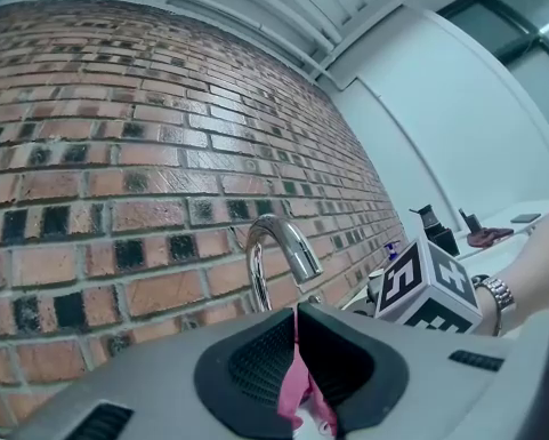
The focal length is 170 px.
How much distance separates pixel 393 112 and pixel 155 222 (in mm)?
1716

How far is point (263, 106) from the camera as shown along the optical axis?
1.948 ft

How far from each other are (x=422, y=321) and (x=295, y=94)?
115.9cm

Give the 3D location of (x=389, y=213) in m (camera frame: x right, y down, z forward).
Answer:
(0.797, -0.050, 1.035)

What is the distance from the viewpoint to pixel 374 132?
1.259 m

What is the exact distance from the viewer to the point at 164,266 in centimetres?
23.3

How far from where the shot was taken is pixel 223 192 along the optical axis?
13.65 inches

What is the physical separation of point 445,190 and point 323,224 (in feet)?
3.736

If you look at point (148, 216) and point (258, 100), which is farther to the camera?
point (258, 100)

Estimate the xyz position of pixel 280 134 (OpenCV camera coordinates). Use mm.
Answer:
(16, -307, 577)

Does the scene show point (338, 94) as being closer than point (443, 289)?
No

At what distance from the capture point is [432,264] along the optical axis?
9.1 cm

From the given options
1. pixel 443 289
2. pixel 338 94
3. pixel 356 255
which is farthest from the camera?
pixel 338 94

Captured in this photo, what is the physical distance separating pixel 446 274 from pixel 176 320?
1.022 feet

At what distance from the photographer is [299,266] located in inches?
4.84

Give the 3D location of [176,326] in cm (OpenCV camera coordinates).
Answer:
(-14.3, 14.9, 20.8)

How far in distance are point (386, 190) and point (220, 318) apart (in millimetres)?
1460

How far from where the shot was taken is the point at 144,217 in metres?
0.240

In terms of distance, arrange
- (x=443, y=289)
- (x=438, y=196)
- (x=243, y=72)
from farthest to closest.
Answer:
(x=438, y=196), (x=243, y=72), (x=443, y=289)

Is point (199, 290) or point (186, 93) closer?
point (199, 290)

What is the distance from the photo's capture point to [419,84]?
0.889m

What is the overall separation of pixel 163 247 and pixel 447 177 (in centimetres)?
155.9

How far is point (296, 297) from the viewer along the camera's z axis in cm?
34.4
